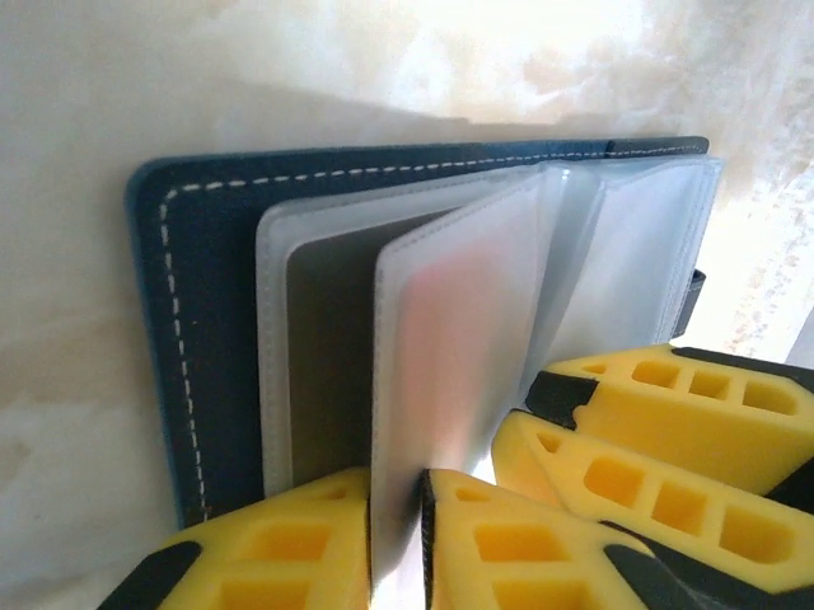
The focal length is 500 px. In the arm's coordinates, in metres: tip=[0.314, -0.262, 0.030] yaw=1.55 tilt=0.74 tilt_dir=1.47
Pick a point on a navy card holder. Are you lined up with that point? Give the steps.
Navy card holder: pixel (204, 292)
Going straight down, the gripper lands at: (402, 491)
Error right in the image: about -0.025 m
Error up in the image: about 0.046 m
Image right, in the arm's axes = (cos(yaw), sin(yaw)) = (cos(1.55), sin(1.55)) = (0.021, 1.000)
Image up, in the arm's axes = (-sin(yaw), cos(yaw)) = (-1.000, 0.021)
Move = error right * image right + error up * image up = -0.025 * (0.021, 1.000) + 0.046 * (-1.000, 0.021) = (-0.047, -0.024) m
New position = tip + move = (0.314, -0.262) + (-0.047, -0.024) = (0.267, -0.286) m
Length of the move = sqrt((-0.047)^2 + (-0.024)^2) = 0.053 m
Lined up (within 0.02 m)? 0.053 >= 0.02, so no
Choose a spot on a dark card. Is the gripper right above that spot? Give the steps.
Dark card: pixel (331, 356)
Going straight down, the gripper lands at: (402, 491)
Error right in the image: about -0.010 m
Error up in the image: about 0.032 m
Image right, in the arm's axes = (cos(yaw), sin(yaw)) = (cos(1.55), sin(1.55)) = (0.021, 1.000)
Image up, in the arm's axes = (-sin(yaw), cos(yaw)) = (-1.000, 0.021)
Move = error right * image right + error up * image up = -0.010 * (0.021, 1.000) + 0.032 * (-1.000, 0.021) = (-0.032, -0.009) m
New position = tip + move = (0.314, -0.262) + (-0.032, -0.009) = (0.282, -0.271) m
Length of the move = sqrt((-0.032)^2 + (-0.009)^2) = 0.033 m
Lined up (within 0.02 m)? 0.033 >= 0.02, so no
